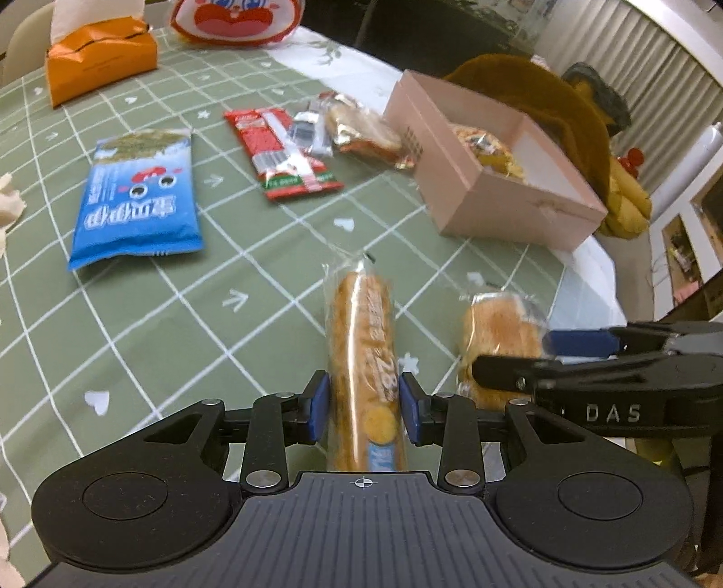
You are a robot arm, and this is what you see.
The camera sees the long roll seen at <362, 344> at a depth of 13.9 cm.
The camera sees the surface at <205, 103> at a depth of 28.6 cm.
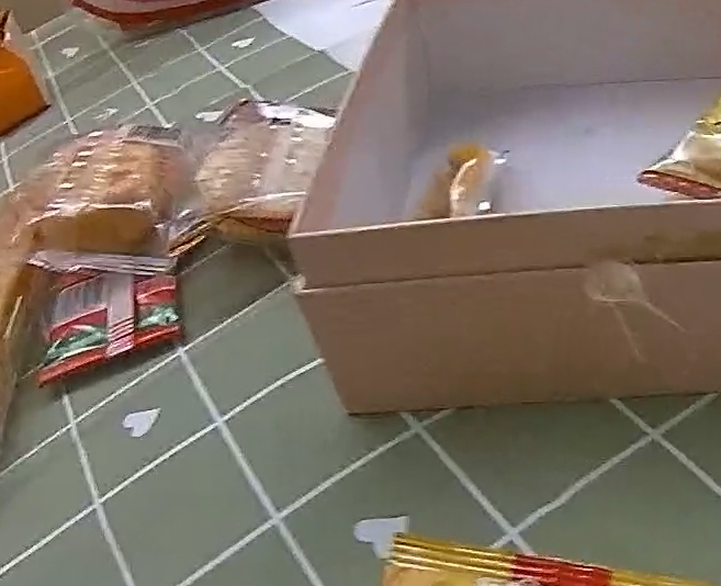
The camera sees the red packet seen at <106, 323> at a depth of 32.2 cm.
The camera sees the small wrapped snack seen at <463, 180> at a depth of 30.2 cm.
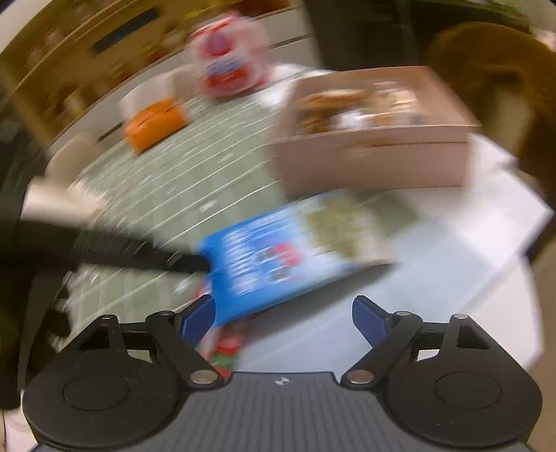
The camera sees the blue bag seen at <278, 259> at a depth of 19.7 cm.
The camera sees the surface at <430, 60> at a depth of 52.3 cm.
